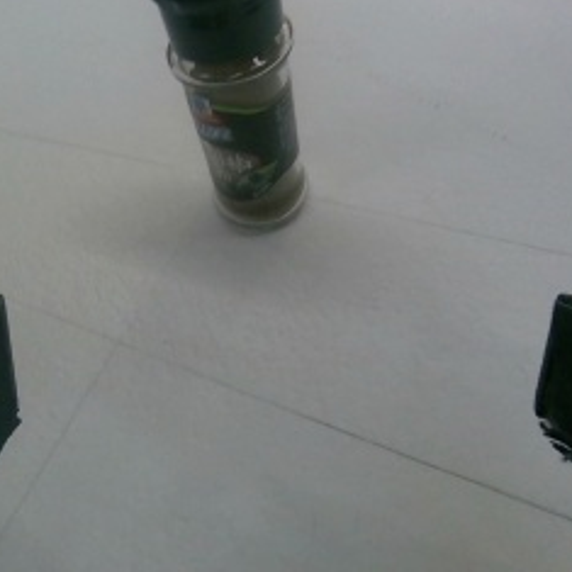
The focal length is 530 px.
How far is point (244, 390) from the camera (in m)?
0.19
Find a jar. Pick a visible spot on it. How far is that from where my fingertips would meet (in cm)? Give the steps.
Where the fingertips would meet: at (267, 310), depth ≈ 11.2 cm
Jar: at (234, 108), depth ≈ 17.5 cm
Ahead = object depth − fingertip depth = 17.5 − 11.2 = 6.3 cm
Right of the fingertips ≈ -0.6 cm
Down from the fingertips ≈ -6.3 cm
Straight-line distance = √(ahead² + right² + down²) = √(6.3² + (-0.6)² + (-6.3)²) = 8.9 cm
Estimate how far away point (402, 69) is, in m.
0.27
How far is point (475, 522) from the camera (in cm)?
15.5
